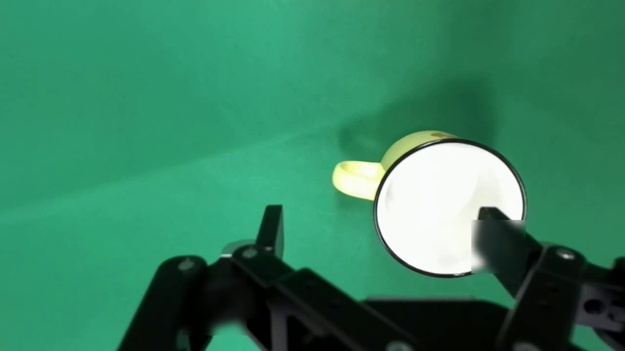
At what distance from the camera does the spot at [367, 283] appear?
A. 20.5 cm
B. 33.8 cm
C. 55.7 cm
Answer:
B.
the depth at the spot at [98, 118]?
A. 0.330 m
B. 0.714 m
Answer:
A.
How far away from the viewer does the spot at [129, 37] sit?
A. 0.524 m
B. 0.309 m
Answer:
B.
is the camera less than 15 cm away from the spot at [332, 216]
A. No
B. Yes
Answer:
A.
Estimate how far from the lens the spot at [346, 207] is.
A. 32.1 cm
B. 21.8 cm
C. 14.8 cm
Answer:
A.
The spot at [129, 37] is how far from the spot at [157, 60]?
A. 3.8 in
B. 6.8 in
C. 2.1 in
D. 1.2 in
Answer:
D.
